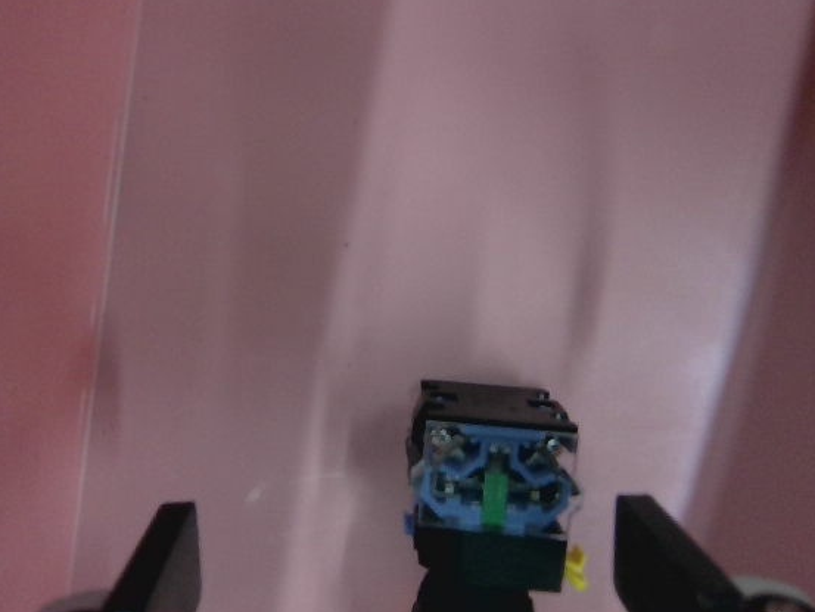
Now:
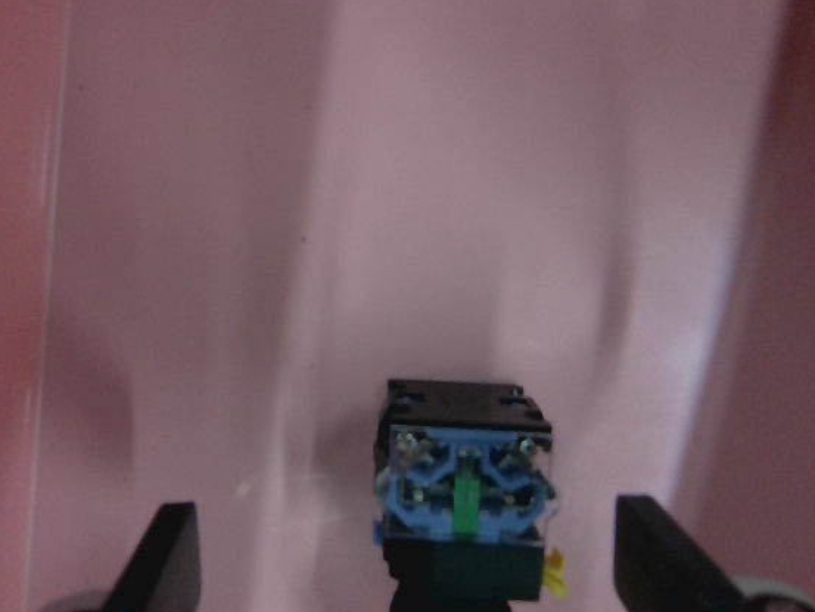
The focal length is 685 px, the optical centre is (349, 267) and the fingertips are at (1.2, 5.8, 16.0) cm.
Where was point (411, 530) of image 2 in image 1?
[442, 520]
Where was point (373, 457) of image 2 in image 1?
[406, 452]
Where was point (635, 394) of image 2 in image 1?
[655, 402]
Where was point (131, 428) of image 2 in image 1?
[176, 426]
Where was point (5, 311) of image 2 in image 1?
[66, 312]
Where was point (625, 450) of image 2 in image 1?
[645, 455]
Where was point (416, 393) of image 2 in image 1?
[448, 392]
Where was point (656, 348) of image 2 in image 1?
[675, 359]
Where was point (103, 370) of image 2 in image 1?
[153, 371]
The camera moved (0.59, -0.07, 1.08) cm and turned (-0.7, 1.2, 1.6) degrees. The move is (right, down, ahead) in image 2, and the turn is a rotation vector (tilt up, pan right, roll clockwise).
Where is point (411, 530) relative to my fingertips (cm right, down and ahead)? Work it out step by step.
Match in image 1: (442, 520)
Lens distortion: small
Corrected for the turn = (442, 520) rotated by (0.7, -1.2, -1.6) degrees = (434, 507)
Parallax in x = 434 - 411 = 23 px
Pixels from centre = 434 - 349 = 85 px
Depth = (focal length × move right - pixels from centre × move ahead) / parallax = (685 × 0.59 - 85 × 1.08) / 23 = (404.15 - 91.8) / 23 = 312.35 / 23 = 13.6 cm
Right of the camera = (x - centre x) × depth / focal length = (411 - 349) × 13.6 / 685 = 1.2 cm
Down from the camera = (y - centre y) × depth / focal length = (530 - 267) × 13.6 / 685 = 5.2 cm
Offset = (right, down, depth) - fingertips = (1.2, 5.2, 13.6) - (1.2, 5.8, 16.0) = (0.0, -0.6, -2.4) cm
Between the fingers? yes
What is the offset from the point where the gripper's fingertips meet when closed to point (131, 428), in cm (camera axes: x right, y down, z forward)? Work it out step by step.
Match in image 1: (176, 426)
Lens distortion: small
Corrected for the turn = (176, 426) rotated by (0.7, -1.2, -1.6) degrees = (166, 423)
Parallax in x = 166 - 131 = 35 px
Pixels from centre = 166 - 349 = -183 px
Depth = (focal length × move right - pixels from centre × move ahead) / parallax = (685 × 0.59 - (-183) × 1.08) / 35 = (404.15 - (-197.64)) / 35 = 601.79 / 35 = 17.2 cm
Right of the camera = (x - centre x) × depth / focal length = (131 - 349) × 17.2 / 685 = -5.5 cm
Down from the camera = (y - centre y) × depth / focal length = (428 - 267) × 17.2 / 685 = 4.0 cm
Offset = (right, down, depth) - fingertips = (-5.5, 4.0, 17.2) - (1.2, 5.8, 16.0) = (-6.7, -1.8, 1.2) cm
Between the fingers? no
